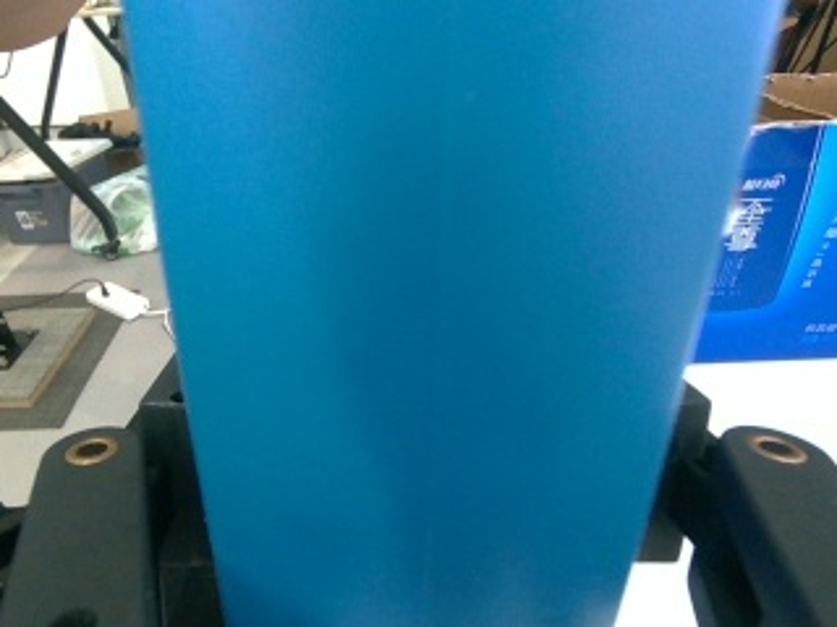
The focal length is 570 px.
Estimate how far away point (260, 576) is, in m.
0.070
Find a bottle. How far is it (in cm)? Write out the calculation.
Position in the image: (448, 301)
Edge pixels: (173, 313), (702, 313)
Size in the image = 702 - 173 = 529 px
Actual size ~ 5.1 cm
Distance from the camera = focal length * actual size / size in the image = 570 * 5.1 / 529 = 5.5 cm
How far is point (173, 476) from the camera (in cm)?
8.1
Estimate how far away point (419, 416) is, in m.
0.059
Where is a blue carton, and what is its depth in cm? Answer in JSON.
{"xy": [799, 246], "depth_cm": 33.5}
